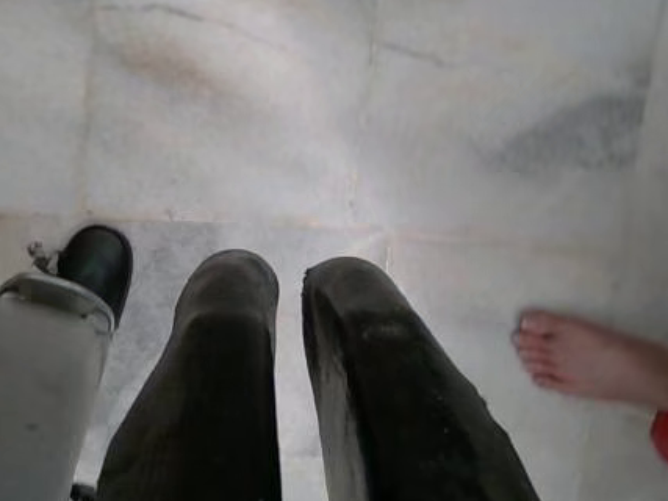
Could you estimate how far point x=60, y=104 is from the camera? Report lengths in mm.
599 mm.

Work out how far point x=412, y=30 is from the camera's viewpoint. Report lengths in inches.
26.3 in.

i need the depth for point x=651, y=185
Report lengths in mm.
758 mm.

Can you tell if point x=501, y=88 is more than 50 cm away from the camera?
Yes.

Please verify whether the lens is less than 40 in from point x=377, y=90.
Yes.

